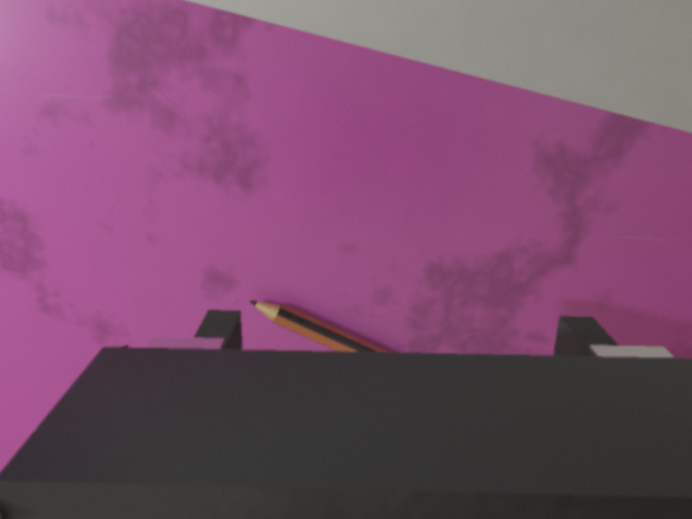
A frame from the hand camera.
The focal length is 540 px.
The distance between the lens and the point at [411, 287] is 26.4 centimeters.
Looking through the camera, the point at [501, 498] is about 7.9 centimeters away.
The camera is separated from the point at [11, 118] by 23.3 centimeters.
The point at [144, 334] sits 27.8 centimeters from the camera.
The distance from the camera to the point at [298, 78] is 22.4 centimeters.
